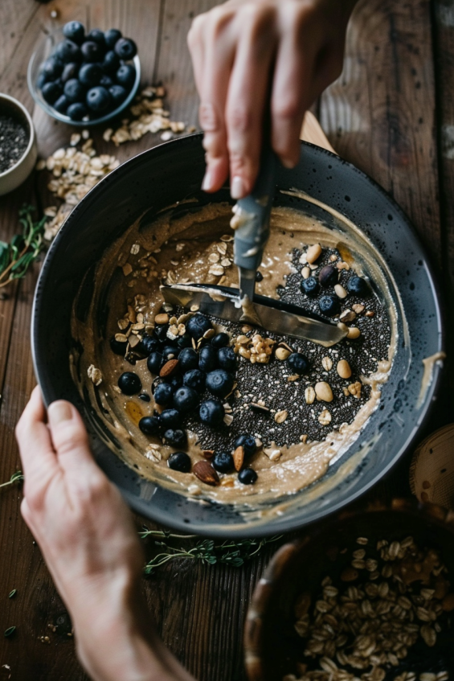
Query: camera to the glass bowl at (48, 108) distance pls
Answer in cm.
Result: Roughly 61.3 cm from the viewpoint.
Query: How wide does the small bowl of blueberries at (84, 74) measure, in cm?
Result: Just about 8.5 cm.
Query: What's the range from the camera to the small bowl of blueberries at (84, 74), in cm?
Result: 60.3 cm, roughly.
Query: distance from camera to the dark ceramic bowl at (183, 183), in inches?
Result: Approximately 21.4 in.
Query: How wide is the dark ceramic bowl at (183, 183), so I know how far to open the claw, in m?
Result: About 0.253 m across.
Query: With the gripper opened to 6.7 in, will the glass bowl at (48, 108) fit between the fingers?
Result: yep
